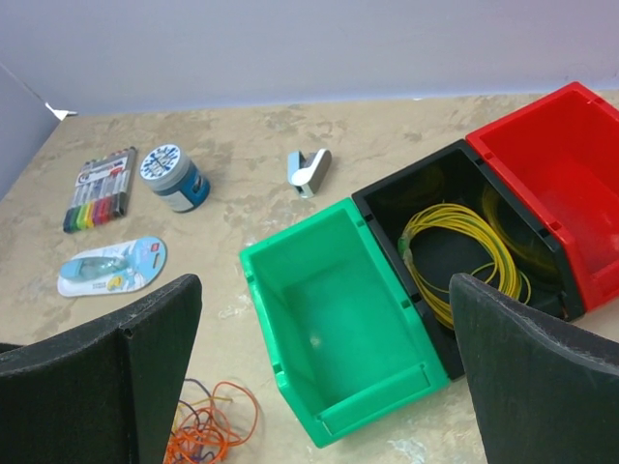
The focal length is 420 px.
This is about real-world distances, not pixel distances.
<question>how far away is the spot at pixel 468,200 from the spot at pixel 166,42</question>
<answer>0.482 m</answer>
<question>From this vantage point, how far off is the spot at pixel 104,250?</question>
<answer>0.588 m</answer>
<question>How far away does the spot at pixel 588,204 sit from the point where this was shot?</question>
<answer>0.396 m</answer>
<question>Is the spot at pixel 14,100 located more distant from the camera compared to the spot at pixel 468,200?</question>
<answer>yes</answer>
<question>I need to know if the spot at pixel 166,42 is closer than 1 m to the camera.</question>
<answer>yes</answer>
<question>Is the spot at pixel 213,428 more distant from the camera than 0.17 m?</question>
<answer>yes</answer>
<question>Could you work out the distance between the spot at pixel 534,257 and the spot at pixel 213,428?</question>
<answer>0.330 m</answer>
